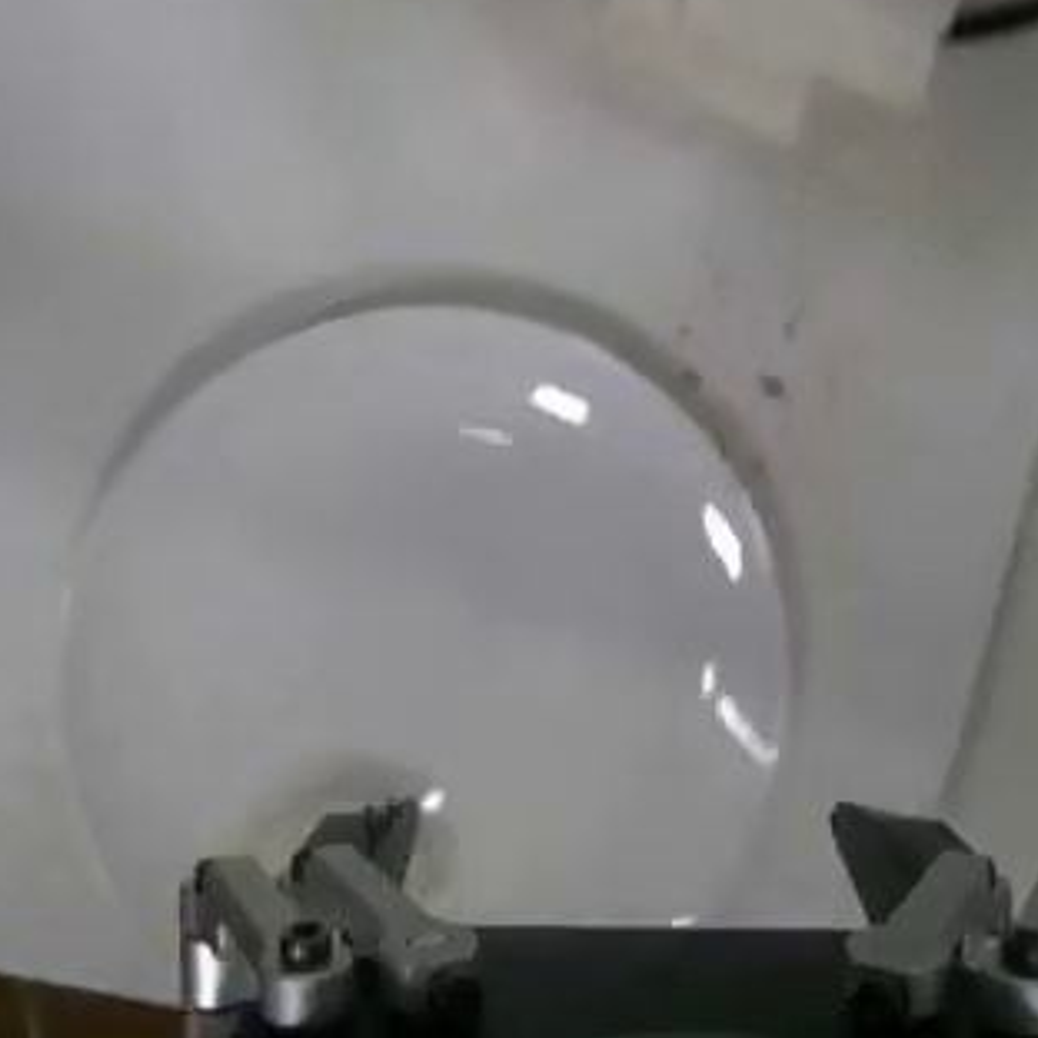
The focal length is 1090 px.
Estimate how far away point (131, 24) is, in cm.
45.1
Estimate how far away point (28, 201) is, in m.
0.445
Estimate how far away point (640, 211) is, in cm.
50.8
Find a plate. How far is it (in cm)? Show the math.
Pixel: (437, 587)
Edges: (78, 604), (783, 619)
Apparent size = √((783 − 78)² + (619 − 604)²) = 705 px
Real size ≈ 31.5 cm
Distance from the camera = focal length × real size ÷ apparent size = 1090 × 31.5 ÷ 705 = 48.7 cm
